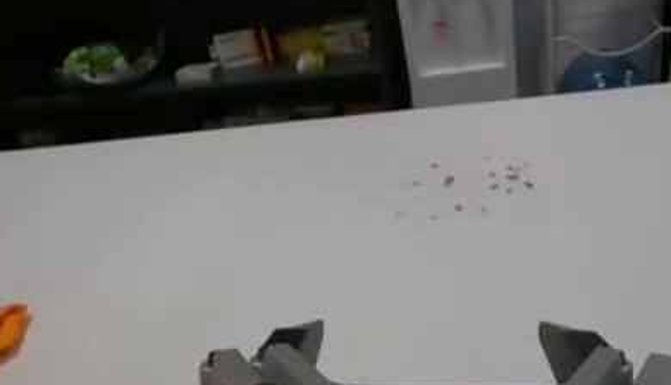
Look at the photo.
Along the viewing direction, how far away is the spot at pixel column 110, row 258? About 50.5cm.
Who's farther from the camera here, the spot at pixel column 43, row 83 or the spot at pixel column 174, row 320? The spot at pixel column 43, row 83.
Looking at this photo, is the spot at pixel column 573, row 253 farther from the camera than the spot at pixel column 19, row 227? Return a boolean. False
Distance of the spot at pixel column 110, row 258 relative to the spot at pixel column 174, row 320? About 12.0cm.
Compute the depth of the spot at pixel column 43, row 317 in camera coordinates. About 46.1cm.
